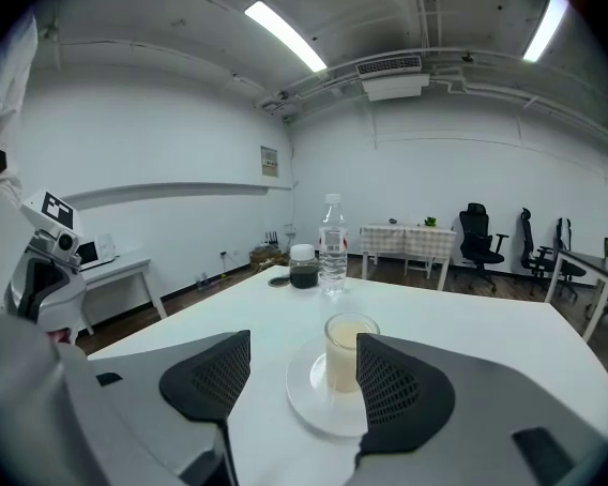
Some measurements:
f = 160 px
The distance from the camera to the spot at 226,199 is 7.6 ft.
The actual distance between the cup at 346,353 and the spot at 386,178 is close to 9.7 ft.
Between the spot at 386,178 and the cup at 346,353, the one lying at greater depth is the spot at 386,178.
In this image, the depth of the spot at 376,164 is roughly 8.3 ft.
The depth at the spot at 351,201 is 9.4 ft.
